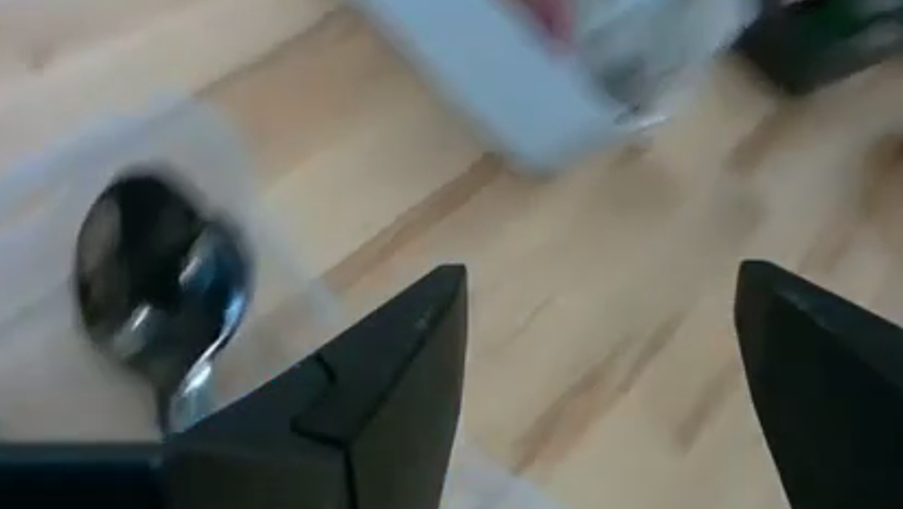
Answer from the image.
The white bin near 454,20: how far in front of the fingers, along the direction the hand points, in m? That'd be 0.230m.
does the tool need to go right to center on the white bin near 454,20 No
